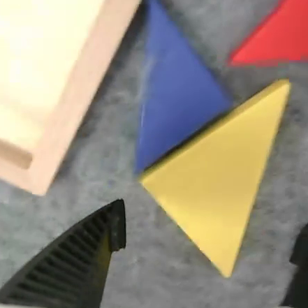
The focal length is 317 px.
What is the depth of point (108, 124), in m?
0.132
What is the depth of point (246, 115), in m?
0.117
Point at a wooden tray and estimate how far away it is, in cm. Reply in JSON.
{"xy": [70, 104], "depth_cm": 12.0}
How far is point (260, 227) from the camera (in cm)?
15.2
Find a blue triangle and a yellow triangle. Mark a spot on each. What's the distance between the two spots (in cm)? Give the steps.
Blue triangle: pixel (174, 91), depth ≈ 11.9 cm
Yellow triangle: pixel (221, 182), depth ≈ 13.0 cm
Gap in the image plane ≈ 4.1 cm
Depth gap = 13.0 - 11.9 = 1.1 cm
Distance = √(gap in the image plane² + depth gap²) = √(4.1² + 1.1²) = 4.2 cm
